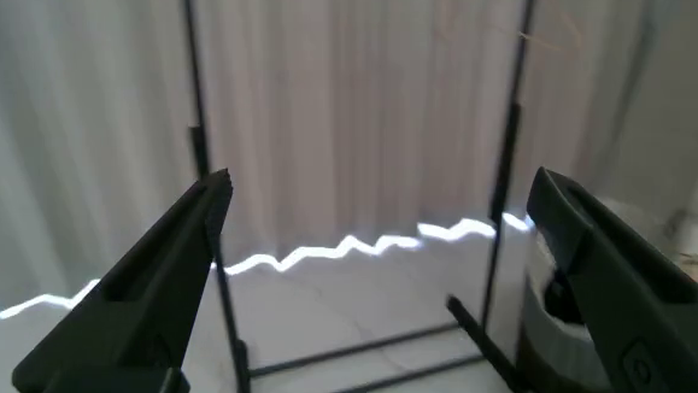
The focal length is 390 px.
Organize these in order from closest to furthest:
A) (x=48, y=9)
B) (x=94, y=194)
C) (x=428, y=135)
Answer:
(x=48, y=9), (x=94, y=194), (x=428, y=135)

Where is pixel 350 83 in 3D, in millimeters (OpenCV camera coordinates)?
(5, -383, 1333)

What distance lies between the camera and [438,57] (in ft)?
4.54

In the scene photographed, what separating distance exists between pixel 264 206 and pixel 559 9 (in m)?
1.27

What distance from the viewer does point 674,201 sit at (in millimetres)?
1507

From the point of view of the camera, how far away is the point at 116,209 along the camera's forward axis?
128.8 centimetres

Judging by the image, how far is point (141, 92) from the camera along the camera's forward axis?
114.1 centimetres

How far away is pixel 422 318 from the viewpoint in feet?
4.36

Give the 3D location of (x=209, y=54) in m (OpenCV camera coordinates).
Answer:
(-0.415, -0.421, 1.158)

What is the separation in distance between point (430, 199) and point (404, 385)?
0.81 metres

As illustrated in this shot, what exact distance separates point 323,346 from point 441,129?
91.3cm

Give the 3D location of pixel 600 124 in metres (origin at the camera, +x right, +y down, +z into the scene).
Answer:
(1.088, -0.310, 1.675)

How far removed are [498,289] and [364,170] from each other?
67.2 cm

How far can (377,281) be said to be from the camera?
150.8 centimetres

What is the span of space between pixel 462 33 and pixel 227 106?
0.84 meters

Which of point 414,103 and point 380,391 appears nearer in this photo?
point 380,391

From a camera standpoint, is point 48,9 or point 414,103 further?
point 414,103

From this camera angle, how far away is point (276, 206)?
1.46 m

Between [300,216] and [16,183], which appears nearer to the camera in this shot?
[16,183]

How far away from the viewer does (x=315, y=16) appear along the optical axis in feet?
3.89

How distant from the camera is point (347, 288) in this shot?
1.47 metres

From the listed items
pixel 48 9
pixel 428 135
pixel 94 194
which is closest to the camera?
pixel 48 9

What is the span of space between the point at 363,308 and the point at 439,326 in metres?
0.26
